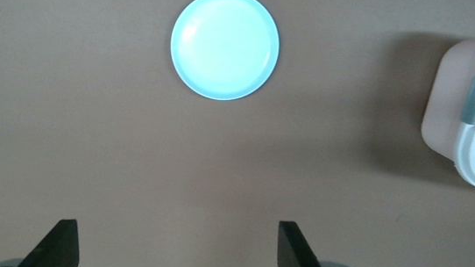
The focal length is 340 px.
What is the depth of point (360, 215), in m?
0.639
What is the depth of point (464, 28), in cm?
57.3
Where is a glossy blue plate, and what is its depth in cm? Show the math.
Location: (224, 37)
Endpoints: (186, 84), (263, 7)
Apparent size = sqrt((263 - 186)^2 + (84 - 7)^2) = 109 px
Real size: about 18.6 cm
Depth = focal length * real size / apparent size = 340 * 18.6 / 109 = 58.0 cm
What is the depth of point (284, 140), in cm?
62.5
